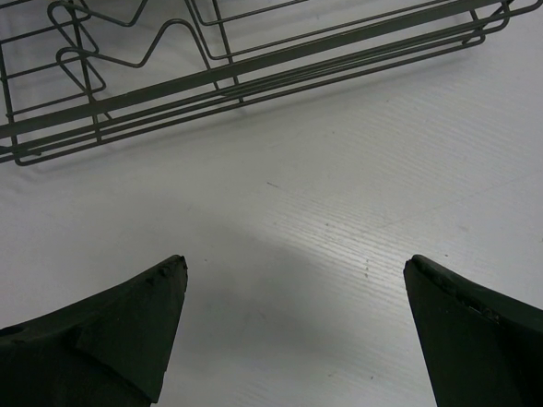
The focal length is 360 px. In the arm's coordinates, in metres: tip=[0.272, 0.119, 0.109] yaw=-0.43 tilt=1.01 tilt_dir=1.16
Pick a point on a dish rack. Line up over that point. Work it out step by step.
Dish rack: at (249, 42)
Going straight down, the gripper lands at: (301, 265)
Gap right in the picture ≈ -0.041 m
Gap up in the picture ≈ 0.178 m
Picture right, in the arm's axes = (cos(yaw), sin(yaw)) = (cos(-0.43), sin(-0.43)) = (0.909, -0.417)
Picture up, in the arm's axes = (-sin(yaw), cos(yaw)) = (0.417, 0.909)
Move = gap right × picture right + gap up × picture up = -0.041 × (0.909, -0.417) + 0.178 × (0.417, 0.909) = (0.037, 0.179) m
Goal = tip + move = (0.272, 0.119) + (0.037, 0.179) = (0.309, 0.298) m
Distance to move = √(0.037² + 0.179²) = 0.183 m
Lined up before the move (within 0.02 m)? 0.183 ≥ 0.02, so no
